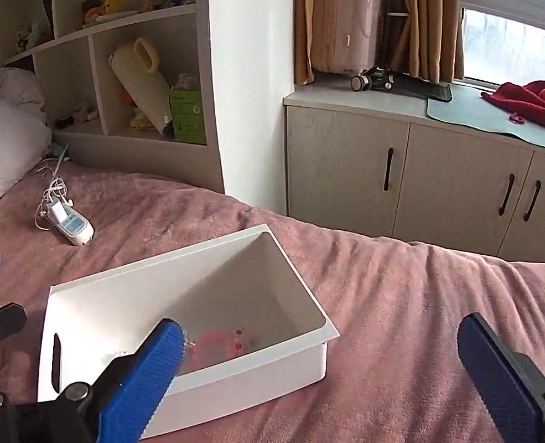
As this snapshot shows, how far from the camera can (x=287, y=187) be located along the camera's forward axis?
3.620 feet

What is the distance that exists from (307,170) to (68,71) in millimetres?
901

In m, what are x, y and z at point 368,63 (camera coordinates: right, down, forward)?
(0.298, -0.516, 0.991)

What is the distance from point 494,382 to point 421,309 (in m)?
0.353

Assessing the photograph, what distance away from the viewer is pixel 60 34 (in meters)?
0.729

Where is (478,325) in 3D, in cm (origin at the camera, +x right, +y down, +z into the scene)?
(6.2, 3.3, 8.7)

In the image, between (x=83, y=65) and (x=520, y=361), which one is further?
(x=83, y=65)

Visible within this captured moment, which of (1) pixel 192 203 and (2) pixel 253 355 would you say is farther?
(1) pixel 192 203

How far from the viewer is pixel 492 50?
106.1 centimetres

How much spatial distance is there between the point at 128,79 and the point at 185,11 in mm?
273

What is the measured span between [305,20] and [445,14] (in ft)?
1.818

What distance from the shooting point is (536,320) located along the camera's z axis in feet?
1.080

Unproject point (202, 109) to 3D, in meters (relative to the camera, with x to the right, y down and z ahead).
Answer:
(-0.147, -0.225, 0.656)

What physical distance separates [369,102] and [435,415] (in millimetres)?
833

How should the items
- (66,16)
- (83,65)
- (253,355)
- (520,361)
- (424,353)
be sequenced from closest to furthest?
(520,361)
(253,355)
(424,353)
(66,16)
(83,65)

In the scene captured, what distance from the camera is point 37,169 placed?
32.51 inches

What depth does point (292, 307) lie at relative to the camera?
0.384 m

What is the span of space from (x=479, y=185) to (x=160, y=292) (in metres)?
0.837

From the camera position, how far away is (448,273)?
43.6 centimetres

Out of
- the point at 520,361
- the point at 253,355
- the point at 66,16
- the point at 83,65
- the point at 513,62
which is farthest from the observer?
the point at 513,62

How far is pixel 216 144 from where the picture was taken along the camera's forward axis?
2.261ft

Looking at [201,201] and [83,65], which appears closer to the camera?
[201,201]

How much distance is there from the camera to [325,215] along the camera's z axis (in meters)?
1.099
